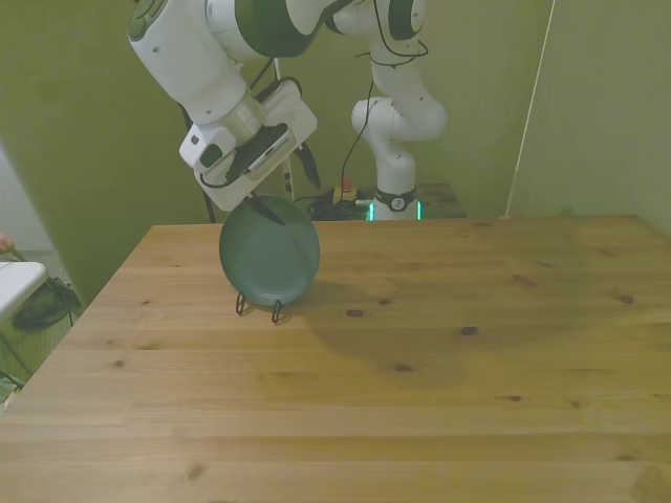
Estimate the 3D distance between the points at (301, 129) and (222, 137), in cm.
13.1
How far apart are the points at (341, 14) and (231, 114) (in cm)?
42.8
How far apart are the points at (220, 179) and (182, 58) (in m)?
0.171
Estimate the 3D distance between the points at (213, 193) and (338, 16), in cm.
47.6
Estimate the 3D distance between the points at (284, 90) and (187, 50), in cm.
15.8
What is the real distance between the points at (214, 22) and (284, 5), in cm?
9.9
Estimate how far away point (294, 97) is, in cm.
58.0
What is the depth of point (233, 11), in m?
0.458
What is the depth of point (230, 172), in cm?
58.4
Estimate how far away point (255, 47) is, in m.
0.480
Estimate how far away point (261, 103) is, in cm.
57.2
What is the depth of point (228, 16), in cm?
46.6
